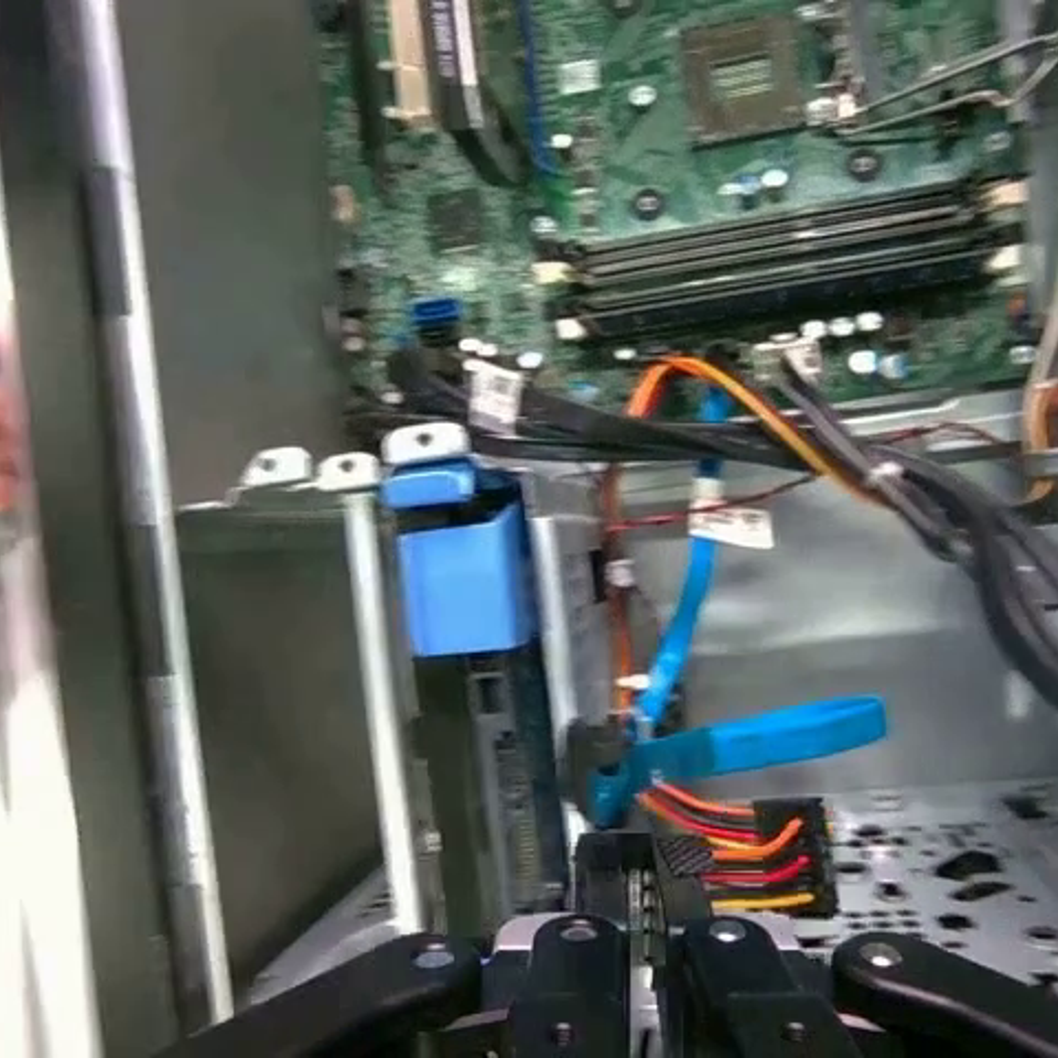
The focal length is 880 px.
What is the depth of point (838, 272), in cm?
29.3
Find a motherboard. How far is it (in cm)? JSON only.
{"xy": [583, 188], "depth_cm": 31.8}
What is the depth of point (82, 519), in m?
0.18
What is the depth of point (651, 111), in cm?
31.4
